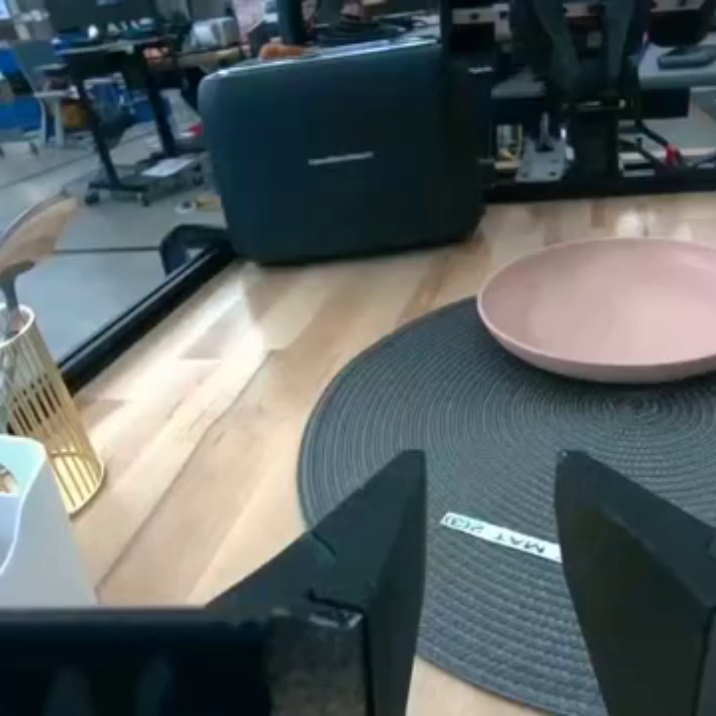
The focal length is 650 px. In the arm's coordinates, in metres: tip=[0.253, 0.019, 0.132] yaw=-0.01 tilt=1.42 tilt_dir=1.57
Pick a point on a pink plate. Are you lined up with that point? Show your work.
Pink plate: pixel (615, 309)
Where the gripper would land if it went straight down: below the picture
Gap right in the picture ≈ 0.105 m
Gap up in the picture ≈ 0.328 m
Picture right, in the arm's axes = (cos(yaw), sin(yaw)) = (cos(-0.01), sin(-0.01)) = (1.000, -0.010)
Picture up, in the arm's axes = (-sin(yaw), cos(yaw)) = (0.010, 1.000)
Move = gap right * picture right + gap up * picture up = 0.105 * (1.000, -0.010) + 0.328 * (0.010, 1.000) = (0.108, 0.327) m
Goal = tip + move = (0.253, 0.019) + (0.108, 0.327) = (0.361, 0.346) m
Length of the move = sqrt(0.108^2 + 0.327^2) = 0.344 m
Lined up (within 0.02 m)? 0.344 >= 0.02, so no
